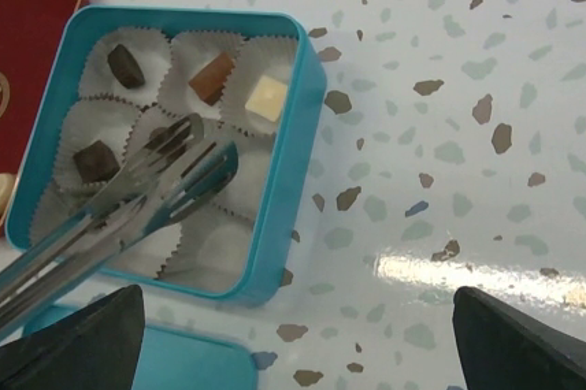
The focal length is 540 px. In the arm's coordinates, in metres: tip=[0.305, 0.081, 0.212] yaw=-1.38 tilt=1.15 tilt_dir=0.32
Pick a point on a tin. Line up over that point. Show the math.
Tin: at (278, 159)
Going straight down, the gripper lands at: (390, 342)
Gap right in the picture: about -0.055 m
Gap up in the picture: about 0.106 m
Picture right, in the arm's axes = (cos(yaw), sin(yaw)) = (cos(-1.38), sin(-1.38)) = (0.190, -0.982)
Picture up, in the arm's axes = (-sin(yaw), cos(yaw)) = (0.982, 0.190)
Move = gap right * picture right + gap up * picture up = -0.055 * (0.190, -0.982) + 0.106 * (0.982, 0.190) = (0.094, 0.074) m
Goal = tip + move = (0.305, 0.081) + (0.094, 0.074) = (0.399, 0.155) m
Length of the move = sqrt(0.094^2 + 0.074^2) = 0.120 m
Lined up before the move (within 0.02 m)? 0.120 >= 0.02, so no
